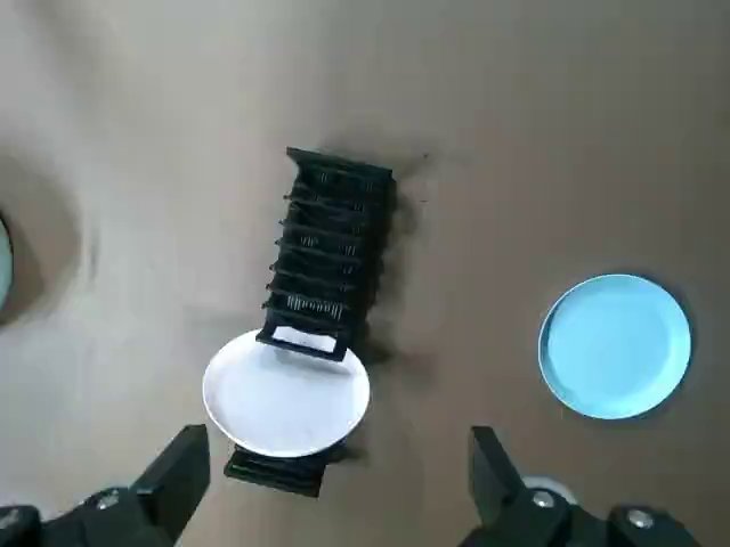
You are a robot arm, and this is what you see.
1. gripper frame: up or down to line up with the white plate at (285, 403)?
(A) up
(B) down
(B)
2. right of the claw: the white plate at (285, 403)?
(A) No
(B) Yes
(A)
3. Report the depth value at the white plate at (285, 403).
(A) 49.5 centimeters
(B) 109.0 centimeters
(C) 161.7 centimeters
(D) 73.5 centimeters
(A)
